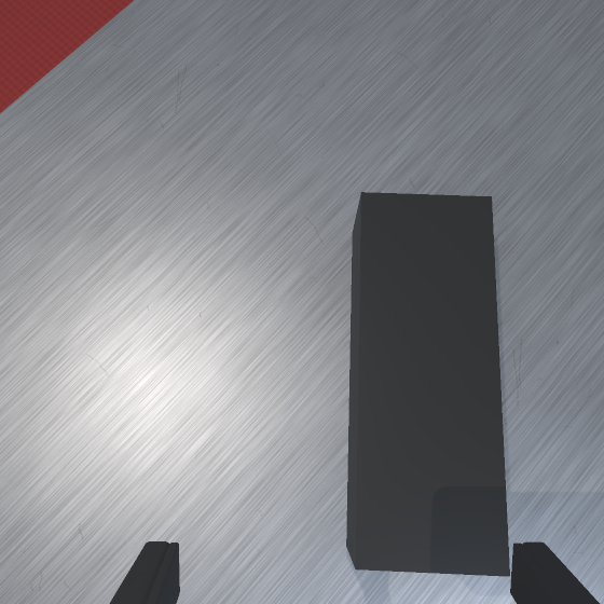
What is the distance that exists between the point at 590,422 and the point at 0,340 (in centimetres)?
28.0

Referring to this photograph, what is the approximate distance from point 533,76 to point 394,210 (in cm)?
13.9

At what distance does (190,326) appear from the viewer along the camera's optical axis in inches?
10.50

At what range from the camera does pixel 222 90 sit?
29.9cm

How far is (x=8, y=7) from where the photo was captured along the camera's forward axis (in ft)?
3.953

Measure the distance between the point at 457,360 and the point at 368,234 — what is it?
0.062 meters

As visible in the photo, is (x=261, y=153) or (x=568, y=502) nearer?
(x=568, y=502)

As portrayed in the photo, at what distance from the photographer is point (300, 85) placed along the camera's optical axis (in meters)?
0.299

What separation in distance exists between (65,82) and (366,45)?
166 mm

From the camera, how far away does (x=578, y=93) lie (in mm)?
297

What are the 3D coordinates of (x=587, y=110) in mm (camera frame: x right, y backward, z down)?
(152, -294, -102)

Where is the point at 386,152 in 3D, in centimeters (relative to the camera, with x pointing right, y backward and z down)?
(4.4, -28.9, -7.8)

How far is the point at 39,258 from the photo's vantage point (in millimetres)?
276

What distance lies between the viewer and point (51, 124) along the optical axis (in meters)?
0.294

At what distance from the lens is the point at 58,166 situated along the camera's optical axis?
0.946ft

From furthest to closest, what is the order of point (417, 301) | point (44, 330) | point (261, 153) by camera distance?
point (261, 153) > point (44, 330) > point (417, 301)

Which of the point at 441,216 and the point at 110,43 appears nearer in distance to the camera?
the point at 441,216
